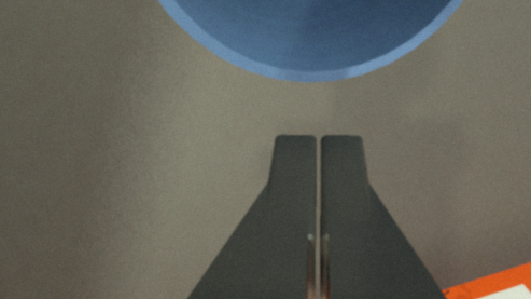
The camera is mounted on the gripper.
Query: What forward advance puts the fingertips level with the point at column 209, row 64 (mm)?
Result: approx. 110 mm
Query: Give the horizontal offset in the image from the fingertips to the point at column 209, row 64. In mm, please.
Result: left by 52 mm
